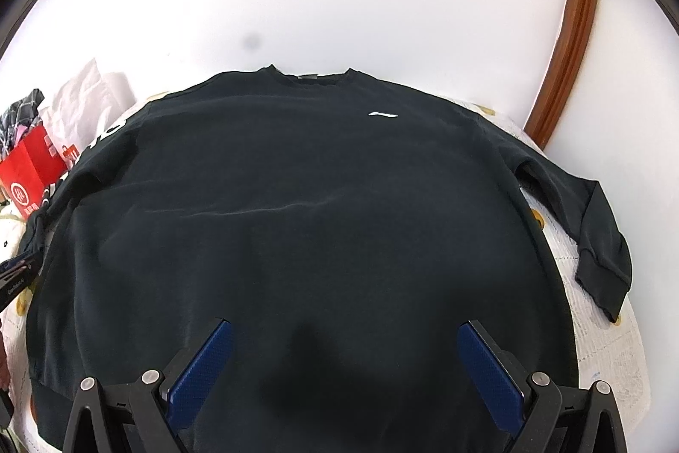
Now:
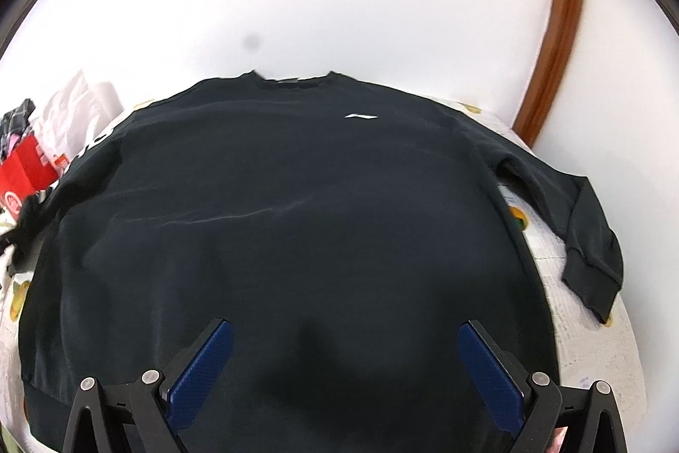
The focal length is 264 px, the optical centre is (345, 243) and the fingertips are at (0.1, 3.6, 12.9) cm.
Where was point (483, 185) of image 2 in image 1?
[504, 186]
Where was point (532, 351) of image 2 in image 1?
[552, 346]
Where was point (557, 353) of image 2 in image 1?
[574, 347]
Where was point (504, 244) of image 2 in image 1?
[523, 244]
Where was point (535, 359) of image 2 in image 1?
[553, 354]
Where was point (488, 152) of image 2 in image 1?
[508, 154]
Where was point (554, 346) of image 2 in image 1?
[572, 341]
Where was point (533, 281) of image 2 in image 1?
[552, 280]
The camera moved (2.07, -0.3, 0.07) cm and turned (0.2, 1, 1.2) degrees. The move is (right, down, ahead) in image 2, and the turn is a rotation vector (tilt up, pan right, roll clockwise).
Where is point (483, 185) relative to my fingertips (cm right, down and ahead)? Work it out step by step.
Same point in image 1: (504, 186)
Lens distortion: too large to triangulate
Depth by eye: about 24.6 cm
Right of the camera: about 14.6 cm
Down from the camera: about -6.2 cm
Offset = (right, down, depth) - fingertips = (14.6, -6.2, 24.6) - (0.1, 3.6, 12.9) = (14.5, -9.8, 11.7) cm
Would closing now pinch that exact spot? no
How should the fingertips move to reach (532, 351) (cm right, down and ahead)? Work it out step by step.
Same point in image 1: (552, 346)
Lens distortion: too large to triangulate
Depth by eye: about 14.8 cm
Right of the camera: about 14.0 cm
Down from the camera: about 8.1 cm
Offset = (right, down, depth) - fingertips = (14.0, 8.1, 14.8) - (0.1, 3.6, 12.9) = (13.9, 4.5, 1.9) cm
Would closing now pinch that exact spot? no
